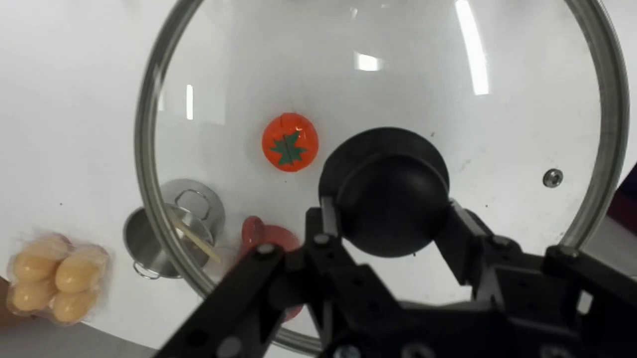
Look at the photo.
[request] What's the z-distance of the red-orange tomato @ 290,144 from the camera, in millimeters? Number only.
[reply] 381
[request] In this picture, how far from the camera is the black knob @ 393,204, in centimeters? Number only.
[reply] 16.1
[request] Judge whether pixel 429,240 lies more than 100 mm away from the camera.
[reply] Yep
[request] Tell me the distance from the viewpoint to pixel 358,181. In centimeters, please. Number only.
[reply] 16.0
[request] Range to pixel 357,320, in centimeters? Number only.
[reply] 8.5
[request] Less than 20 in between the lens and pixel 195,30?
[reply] Yep
